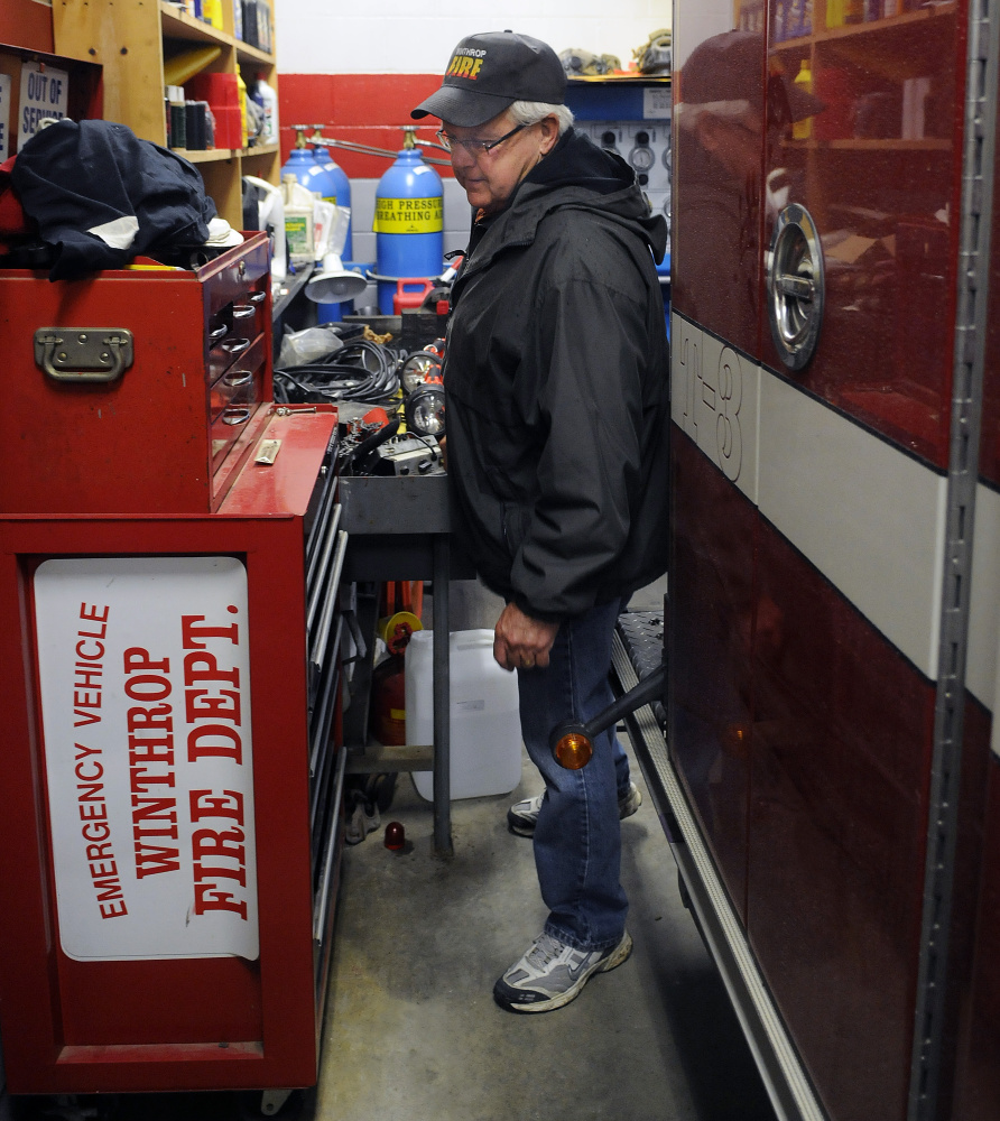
Is distance camera to the black baseball cap smaller than 1.8 m? Reply YES or NO. NO
For this photo, is the plastic bottle near (468, 714) or the black coiled hose closer to the camera? the plastic bottle
For the log: distance between the metal latch on toolbox near (84, 353) and the gray sneaker near (554, 974)? Use meters. A rough figure will do. 1.4 m
which of the gray sneaker near (554, 974) and the spot at pixel (977, 177) does the camera see from farther away the gray sneaker near (554, 974)
Q: distance between the black baseball cap near (494, 79) and the spot at pixel (475, 418)? Use meters. A rough figure will do. 0.5 m
Estimate how far from the lens the metal latch on toolbox is. Use meters. A rough figure will do. 2.5 m
Camera-wise, the spot at pixel (475, 418) or the spot at pixel (841, 435), which is closer? the spot at pixel (841, 435)
